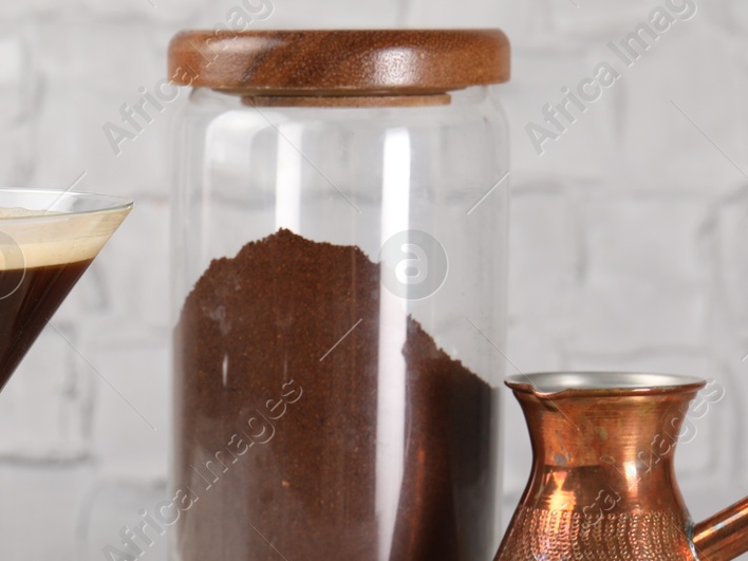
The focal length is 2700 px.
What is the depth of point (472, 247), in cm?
73.3
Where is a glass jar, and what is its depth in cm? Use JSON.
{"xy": [334, 380], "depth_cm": 71.2}
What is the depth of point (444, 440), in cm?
72.4
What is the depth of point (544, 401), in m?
0.68
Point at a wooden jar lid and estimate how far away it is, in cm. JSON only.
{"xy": [339, 59], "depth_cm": 69.3}
